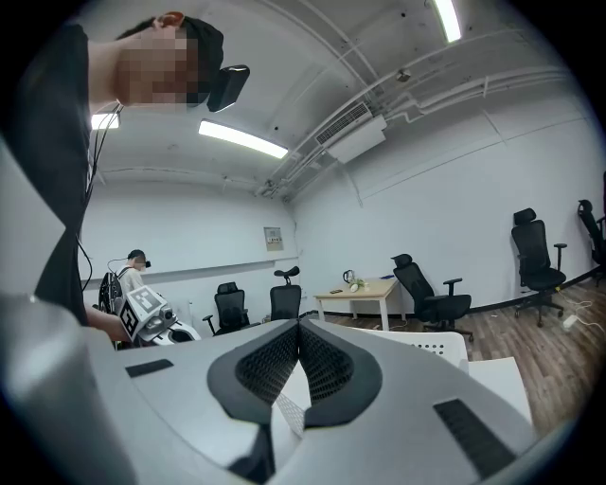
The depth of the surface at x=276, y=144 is 172.5 centimeters.
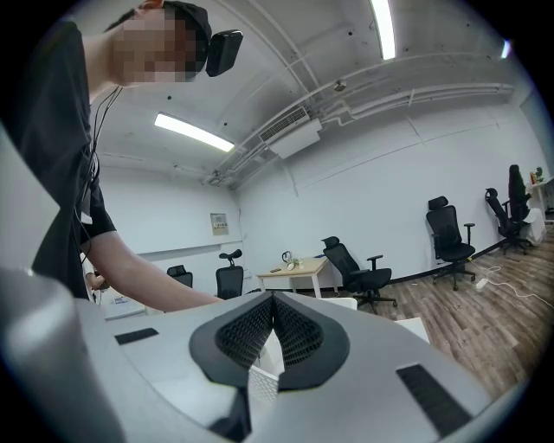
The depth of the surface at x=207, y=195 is 300.6 centimeters.
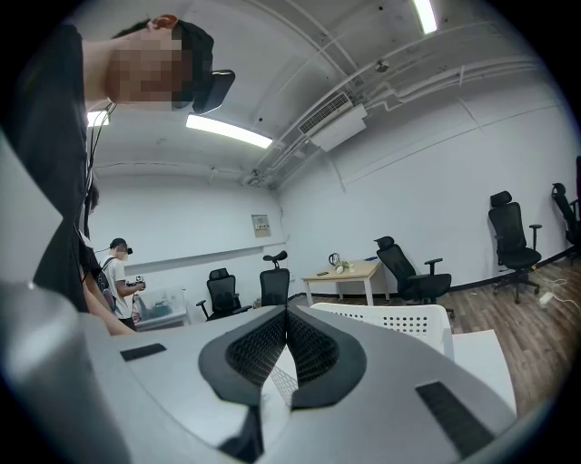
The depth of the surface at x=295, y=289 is 350.7 centimeters.
